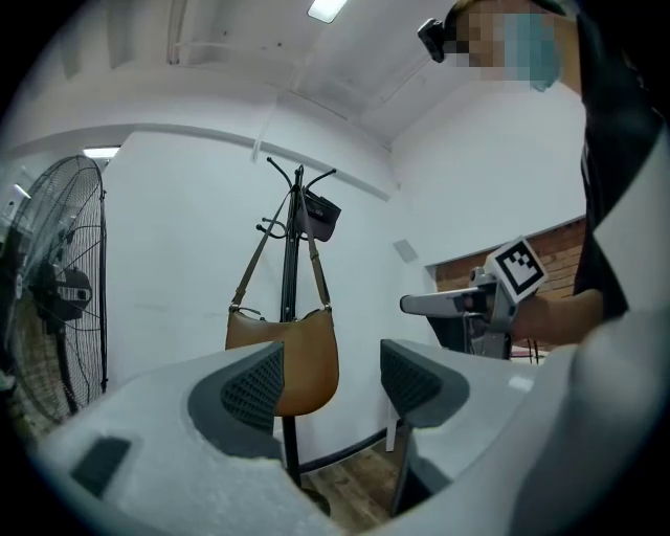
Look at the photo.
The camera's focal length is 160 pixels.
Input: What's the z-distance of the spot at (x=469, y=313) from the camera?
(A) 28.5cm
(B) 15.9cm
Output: B
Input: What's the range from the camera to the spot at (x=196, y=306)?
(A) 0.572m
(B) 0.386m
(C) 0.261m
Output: A
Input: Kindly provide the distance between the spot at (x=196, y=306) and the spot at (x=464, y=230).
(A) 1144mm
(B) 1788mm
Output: B
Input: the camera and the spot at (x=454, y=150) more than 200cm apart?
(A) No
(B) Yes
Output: A
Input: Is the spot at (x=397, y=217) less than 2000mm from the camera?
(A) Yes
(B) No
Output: A
